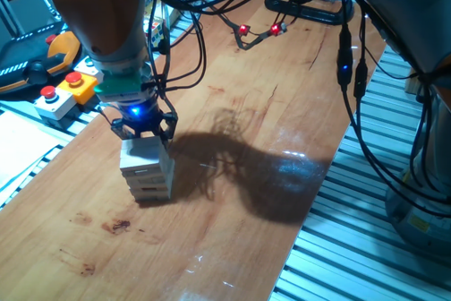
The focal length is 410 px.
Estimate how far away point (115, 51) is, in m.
0.691
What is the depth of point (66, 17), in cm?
64.2
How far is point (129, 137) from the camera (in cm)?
89.3
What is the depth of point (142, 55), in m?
0.737
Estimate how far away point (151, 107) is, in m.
0.824
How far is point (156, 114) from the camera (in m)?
0.855
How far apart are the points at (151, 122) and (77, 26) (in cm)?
26.2
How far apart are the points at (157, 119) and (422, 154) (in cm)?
52.3
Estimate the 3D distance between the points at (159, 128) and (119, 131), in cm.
8.3
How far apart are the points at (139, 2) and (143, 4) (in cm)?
1.7
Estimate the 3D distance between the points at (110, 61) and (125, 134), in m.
0.219
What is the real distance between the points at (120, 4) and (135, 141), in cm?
34.8
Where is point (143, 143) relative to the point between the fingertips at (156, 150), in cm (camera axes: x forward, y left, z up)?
-2.6, 2.1, 1.7
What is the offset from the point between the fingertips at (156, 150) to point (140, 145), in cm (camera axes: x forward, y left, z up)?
-2.8, 2.9, 1.3
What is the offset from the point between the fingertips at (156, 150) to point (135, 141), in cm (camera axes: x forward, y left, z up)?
-3.7, 3.6, 2.1
